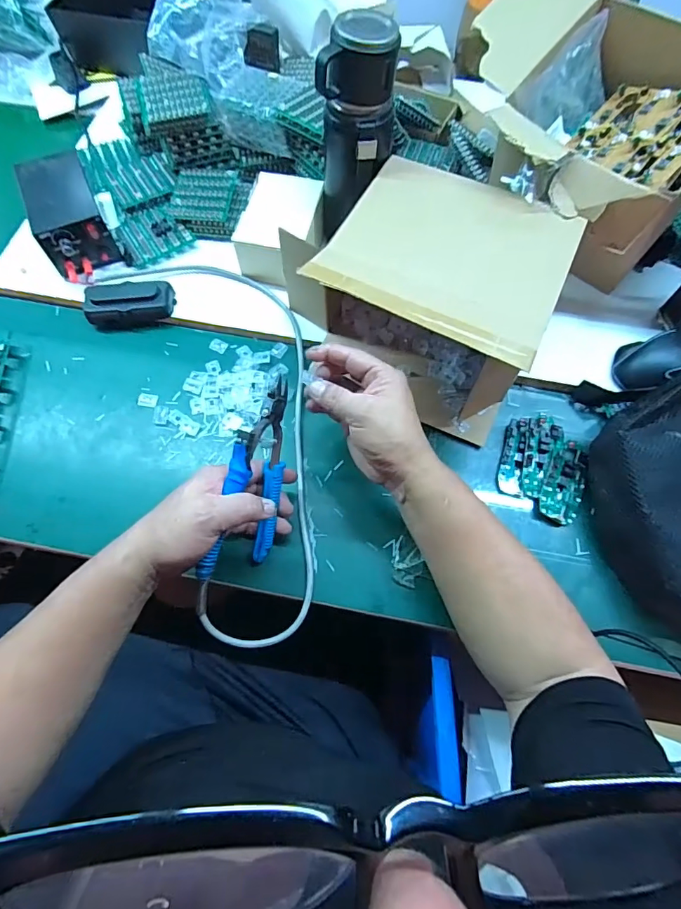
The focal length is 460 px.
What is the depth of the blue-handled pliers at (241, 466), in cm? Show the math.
Edge pixels: (282, 374), (200, 581)
Real size parallel to the image plane ~ 21.0 cm
Apparent size = sqrt((282 - 200)**2 + (581 - 374)**2) = 223 px
Depth = focal length * real size / apparent size = 460 * 21.0 / 223 = 43.3 cm
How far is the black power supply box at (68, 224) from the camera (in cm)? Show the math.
Edge pixels: (36, 159), (89, 282)
Real size parallel to the image plane ~ 17.2 cm
Apparent size = sqrt((89 - 36)**2 + (282 - 159)**2) = 134 px
Depth = focal length * real size / apparent size = 460 * 17.2 / 134 = 59.0 cm
